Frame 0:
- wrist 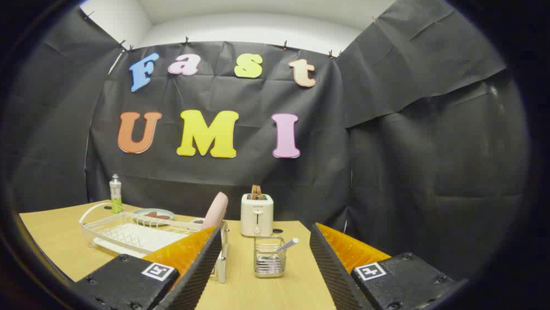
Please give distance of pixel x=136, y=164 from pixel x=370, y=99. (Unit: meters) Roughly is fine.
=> 1.45 m
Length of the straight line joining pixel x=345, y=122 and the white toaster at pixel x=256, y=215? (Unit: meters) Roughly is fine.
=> 0.90 m
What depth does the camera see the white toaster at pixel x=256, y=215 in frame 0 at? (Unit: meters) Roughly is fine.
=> 0.62 m
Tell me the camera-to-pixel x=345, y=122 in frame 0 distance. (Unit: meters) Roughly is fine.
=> 1.12 m
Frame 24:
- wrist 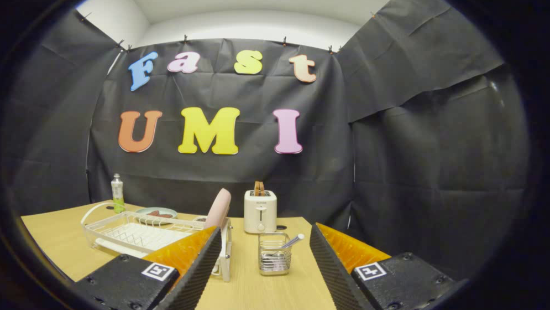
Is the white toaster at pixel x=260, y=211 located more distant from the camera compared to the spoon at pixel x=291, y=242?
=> yes
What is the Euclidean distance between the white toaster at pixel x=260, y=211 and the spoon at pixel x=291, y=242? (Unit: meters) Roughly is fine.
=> 0.30 m
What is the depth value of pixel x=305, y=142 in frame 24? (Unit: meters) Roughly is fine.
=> 1.04 m
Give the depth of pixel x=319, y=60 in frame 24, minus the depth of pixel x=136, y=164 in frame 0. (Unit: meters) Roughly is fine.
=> 0.30 m
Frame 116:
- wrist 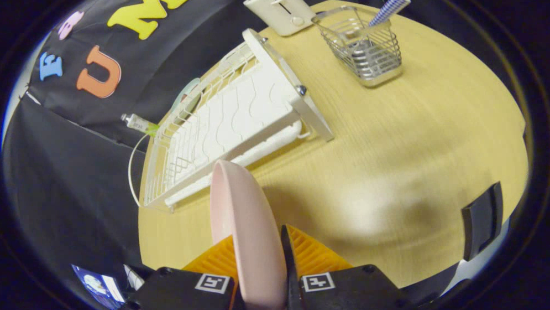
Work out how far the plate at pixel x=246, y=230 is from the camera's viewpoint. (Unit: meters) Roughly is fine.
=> 0.08 m
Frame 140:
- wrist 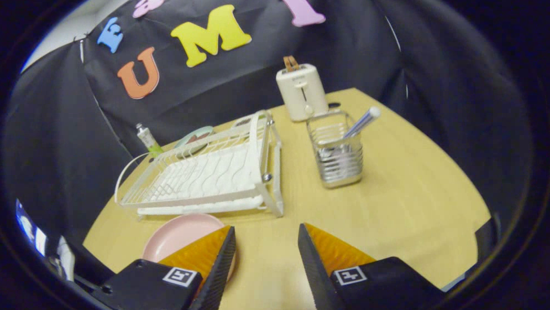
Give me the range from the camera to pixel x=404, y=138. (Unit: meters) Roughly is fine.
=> 0.31 m
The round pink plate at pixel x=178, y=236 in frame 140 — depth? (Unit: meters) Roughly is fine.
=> 0.26 m
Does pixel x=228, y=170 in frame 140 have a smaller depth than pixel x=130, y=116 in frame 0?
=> yes
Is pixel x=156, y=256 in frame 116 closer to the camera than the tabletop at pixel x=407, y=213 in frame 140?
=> no
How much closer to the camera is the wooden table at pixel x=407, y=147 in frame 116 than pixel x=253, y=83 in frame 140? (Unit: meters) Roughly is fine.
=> 0.59 m
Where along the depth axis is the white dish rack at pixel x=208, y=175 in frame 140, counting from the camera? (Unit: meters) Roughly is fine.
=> 0.42 m
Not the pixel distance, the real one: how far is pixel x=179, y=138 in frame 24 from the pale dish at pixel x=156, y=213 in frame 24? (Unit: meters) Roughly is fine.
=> 0.49 m
